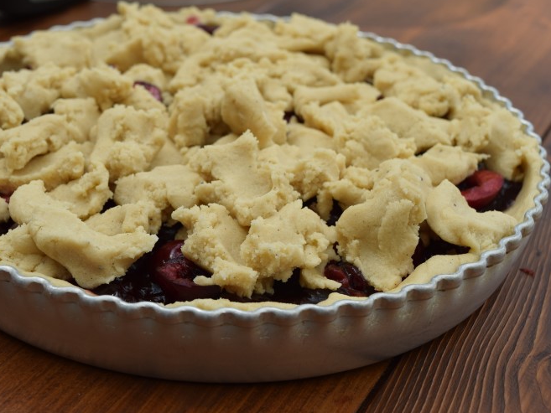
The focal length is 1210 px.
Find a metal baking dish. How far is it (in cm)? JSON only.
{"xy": [220, 327], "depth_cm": 43.6}
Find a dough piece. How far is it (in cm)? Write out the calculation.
Location: (75, 238)
Endpoints: (10, 201), (127, 266)
Span in pixels = √((127 - 10)² + (266 - 201)²) = 134 px
Physical span ≈ 5.1 cm
Depth = focal length × physical span / span in pixels = 1210 × 5.1 / 134 = 46.1 cm
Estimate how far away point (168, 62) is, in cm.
61.5
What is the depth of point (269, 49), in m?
0.62
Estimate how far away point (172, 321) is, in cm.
43.5
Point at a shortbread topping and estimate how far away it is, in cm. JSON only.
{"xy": [215, 154], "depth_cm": 51.0}
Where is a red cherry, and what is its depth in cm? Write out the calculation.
Location: (179, 274)
Endpoints: (156, 251), (215, 297)
Span in pixels = √((215 - 156)² + (297 - 251)²) = 75 px
Physical span ≈ 2.9 cm
Depth = focal length × physical span / span in pixels = 1210 × 2.9 / 75 = 46.8 cm
